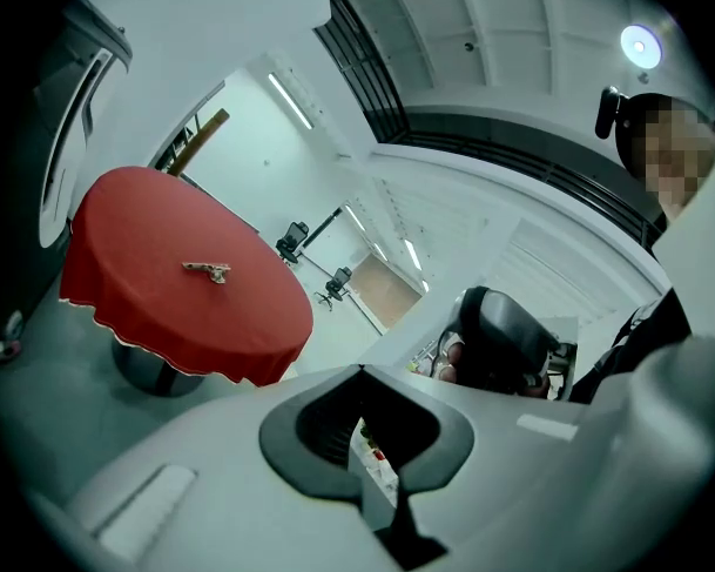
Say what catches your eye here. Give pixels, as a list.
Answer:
- red table (157,321)

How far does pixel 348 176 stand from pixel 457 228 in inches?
112.50

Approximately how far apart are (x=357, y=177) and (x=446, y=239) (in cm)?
243.7

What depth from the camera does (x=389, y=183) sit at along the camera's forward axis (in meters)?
3.051

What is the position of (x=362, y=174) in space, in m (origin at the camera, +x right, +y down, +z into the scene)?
(0.084, -2.066, 2.953)

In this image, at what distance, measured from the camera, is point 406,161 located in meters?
2.125

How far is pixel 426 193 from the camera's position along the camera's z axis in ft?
7.115

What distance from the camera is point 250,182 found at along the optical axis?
9.459 ft

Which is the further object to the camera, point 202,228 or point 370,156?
point 370,156

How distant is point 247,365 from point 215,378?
81.9 cm

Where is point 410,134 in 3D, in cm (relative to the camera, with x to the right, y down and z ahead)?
(102.7, -296.1, 274.9)

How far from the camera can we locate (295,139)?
2783 mm

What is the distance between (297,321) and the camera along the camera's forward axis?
654mm

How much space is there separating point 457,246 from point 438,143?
182.7 cm

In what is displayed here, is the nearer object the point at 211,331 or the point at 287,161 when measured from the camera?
the point at 211,331

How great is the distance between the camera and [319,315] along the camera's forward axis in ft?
12.743

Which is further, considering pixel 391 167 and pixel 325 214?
pixel 325 214

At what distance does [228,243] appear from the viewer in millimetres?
646
